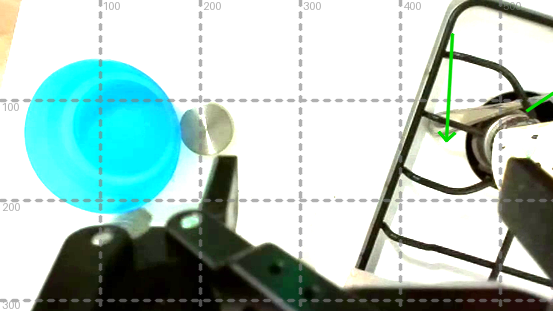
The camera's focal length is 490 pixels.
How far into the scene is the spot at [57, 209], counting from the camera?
Around 17.1 in.
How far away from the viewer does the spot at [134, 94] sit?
Around 16.0 in.
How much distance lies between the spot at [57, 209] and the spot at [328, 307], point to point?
Around 16.0 in.
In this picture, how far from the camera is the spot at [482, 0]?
Around 17.2 in.
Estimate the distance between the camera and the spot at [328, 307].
Around 3.2 in.
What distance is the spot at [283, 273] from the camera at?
Around 3.6 in.
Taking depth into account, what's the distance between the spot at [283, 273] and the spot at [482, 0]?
Around 16.7 in.
